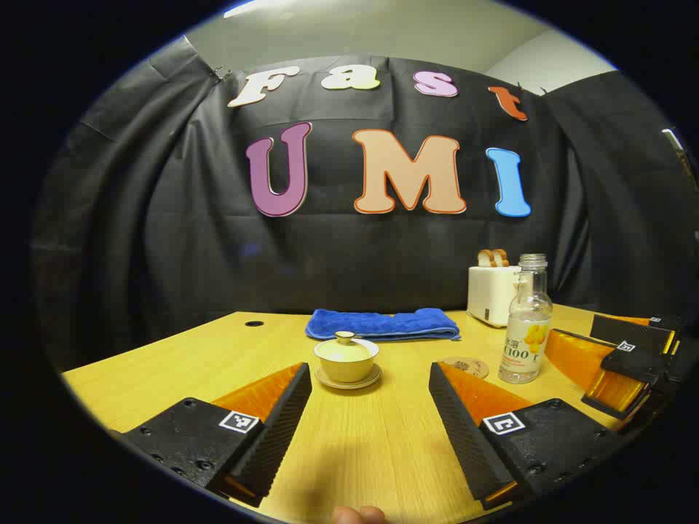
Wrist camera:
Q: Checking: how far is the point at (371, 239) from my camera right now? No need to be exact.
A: Maybe 66 cm.
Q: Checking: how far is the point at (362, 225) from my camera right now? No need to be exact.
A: Maybe 66 cm.
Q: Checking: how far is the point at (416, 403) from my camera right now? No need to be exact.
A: Maybe 22 cm.
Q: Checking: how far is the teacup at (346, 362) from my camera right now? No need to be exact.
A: Maybe 25 cm.
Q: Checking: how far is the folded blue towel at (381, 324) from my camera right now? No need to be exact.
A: Maybe 46 cm.
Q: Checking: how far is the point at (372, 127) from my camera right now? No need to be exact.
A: Maybe 63 cm.
